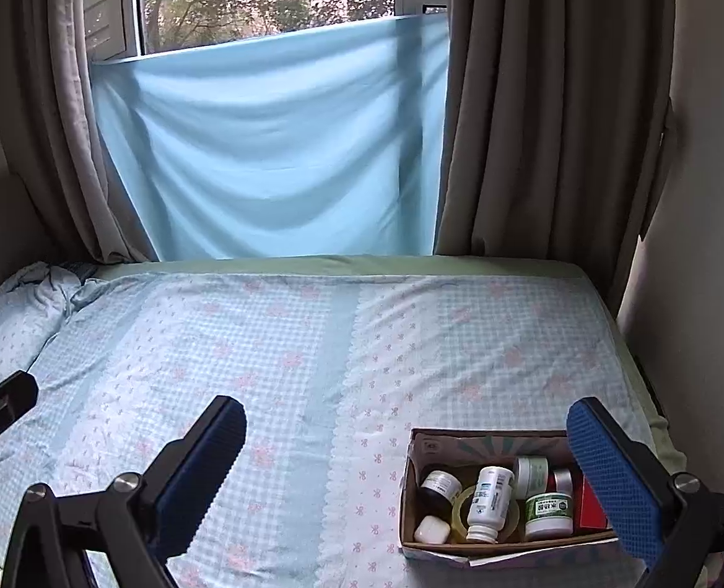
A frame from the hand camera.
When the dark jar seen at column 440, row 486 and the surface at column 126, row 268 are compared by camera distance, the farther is the surface at column 126, row 268.
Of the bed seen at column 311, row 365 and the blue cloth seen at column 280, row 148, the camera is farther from the blue cloth.
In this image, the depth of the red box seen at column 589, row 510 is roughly 39.6 cm.
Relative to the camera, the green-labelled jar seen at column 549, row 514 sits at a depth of 39.3 cm.
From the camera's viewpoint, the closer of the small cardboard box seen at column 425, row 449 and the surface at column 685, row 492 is the surface at column 685, row 492.
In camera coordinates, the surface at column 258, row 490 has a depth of 53.5 cm.
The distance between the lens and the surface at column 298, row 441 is 60.5 cm.
